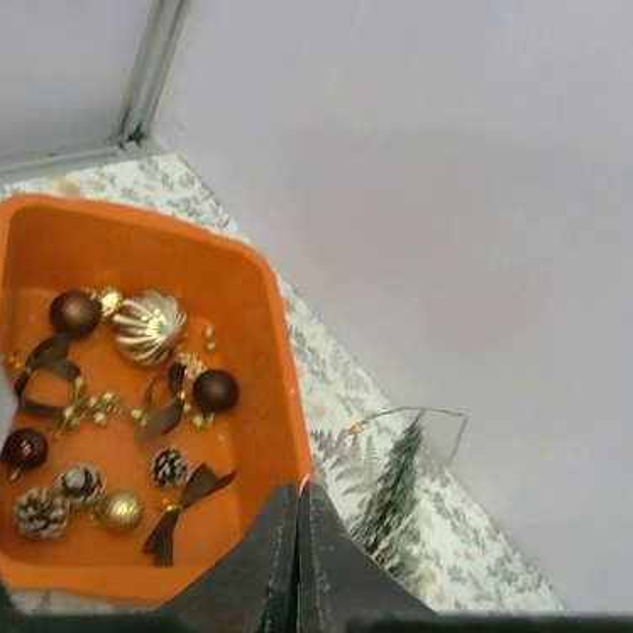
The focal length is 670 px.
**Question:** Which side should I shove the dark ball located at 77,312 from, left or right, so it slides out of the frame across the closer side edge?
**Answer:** right

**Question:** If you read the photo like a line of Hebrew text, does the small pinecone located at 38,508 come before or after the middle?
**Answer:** after

